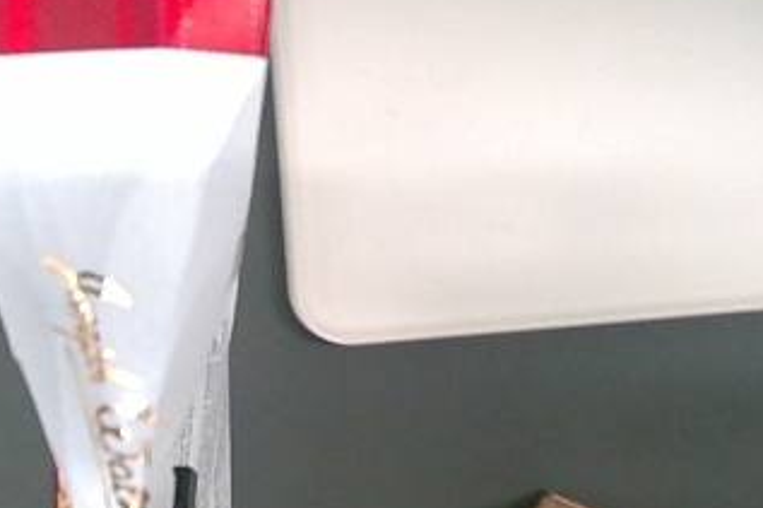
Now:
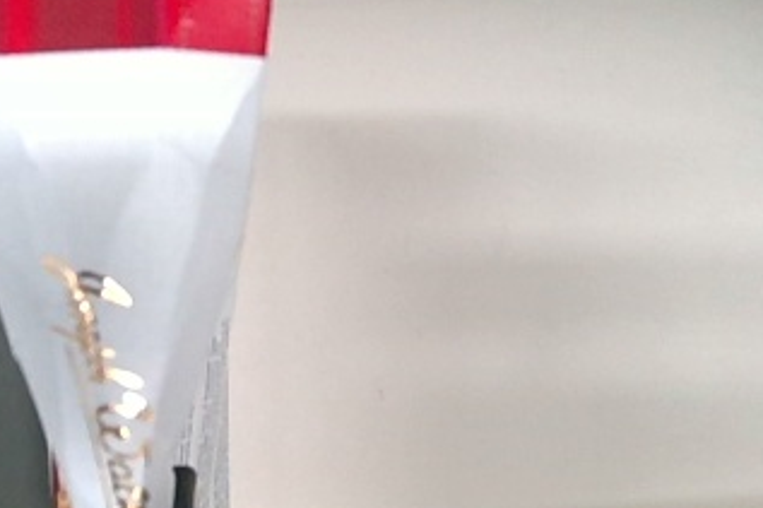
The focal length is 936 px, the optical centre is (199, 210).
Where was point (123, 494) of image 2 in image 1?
moved
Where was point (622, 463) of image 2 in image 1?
[667, 274]
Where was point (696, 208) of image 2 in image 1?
[715, 101]
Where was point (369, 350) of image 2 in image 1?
[499, 199]
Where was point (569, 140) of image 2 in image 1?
[631, 57]
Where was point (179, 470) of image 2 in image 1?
on the gripper
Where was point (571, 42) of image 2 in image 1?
out of view
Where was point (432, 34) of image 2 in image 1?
out of view
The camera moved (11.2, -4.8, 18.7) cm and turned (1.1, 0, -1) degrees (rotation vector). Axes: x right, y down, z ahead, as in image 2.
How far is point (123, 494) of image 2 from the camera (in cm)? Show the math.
Match in image 1: it moved, so can't triangulate
Depth by eye ≈ 11.3 cm
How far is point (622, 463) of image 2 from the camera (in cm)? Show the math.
Match in image 1: (667, 274)
Lens distortion: small
Without the rotation = (667, 274) rotated by (-1.1, 0, 1) degrees = (666, 300)
Parallax in y = 300 - 463 = -163 px
Pixels from centre = 300 - 210 = 90 px
Depth = (focal length · move down - pixels from centre · move ahead) / parallax = (936 · (-4.8) - 90 · 18.7) / (-163) = (-4492.8 - 1683) / (-163) = -6175.8 / (-163) = 37.9 cm
